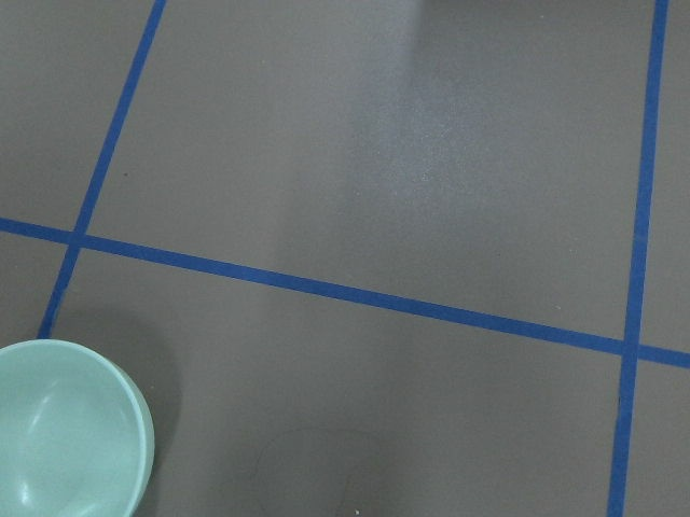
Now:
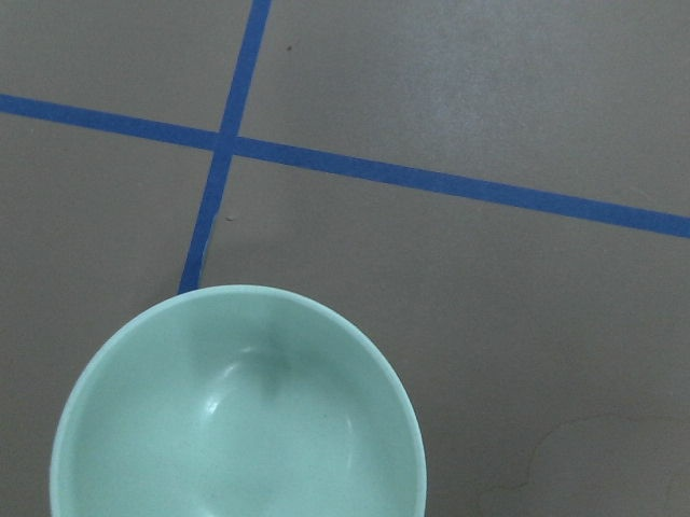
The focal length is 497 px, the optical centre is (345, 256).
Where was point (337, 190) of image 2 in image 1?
[149, 273]
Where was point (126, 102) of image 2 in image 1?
[12, 209]
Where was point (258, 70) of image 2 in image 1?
[103, 189]
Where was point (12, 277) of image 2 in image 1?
out of view
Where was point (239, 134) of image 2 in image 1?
[87, 233]
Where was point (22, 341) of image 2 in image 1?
out of view
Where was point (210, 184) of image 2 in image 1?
[63, 267]
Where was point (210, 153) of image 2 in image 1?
[65, 246]
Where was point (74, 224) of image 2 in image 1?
out of view
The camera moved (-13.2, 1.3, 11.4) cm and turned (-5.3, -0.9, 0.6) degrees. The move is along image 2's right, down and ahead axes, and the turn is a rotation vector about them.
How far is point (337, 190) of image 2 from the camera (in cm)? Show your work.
Same point in image 1: (149, 273)
Lens distortion: small
Without the rotation = (149, 273) rotated by (5.3, 0.9, -0.6) degrees = (158, 229)
Parallax in x = 158 − 337 = -179 px
Pixels from centre = 158 − 345 = -187 px
Depth = (focal length × move right − pixels from centre × move ahead) / parallax = (497 × (-13.2) − (-187) × 11.4) / (-179) = (-6560.4 − (-2131.8)) / (-179) = -4428.6 / (-179) = 24.7 cm
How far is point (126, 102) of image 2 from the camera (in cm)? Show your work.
Same point in image 1: (12, 209)
Lens distortion: small
Without the rotation = (12, 209) rotated by (5.3, 0.9, -0.6) degrees = (18, 166)
Parallax in x = 18 − 126 = -108 px
Pixels from centre = 18 − 345 = -327 px
Depth = (focal length × move right − pixels from centre × move ahead) / parallax = (497 × (-13.2) − (-327) × 11.4) / (-108) = (-6560.4 − (-3727.8)) / (-108) = -2832.6 / (-108) = 26.2 cm
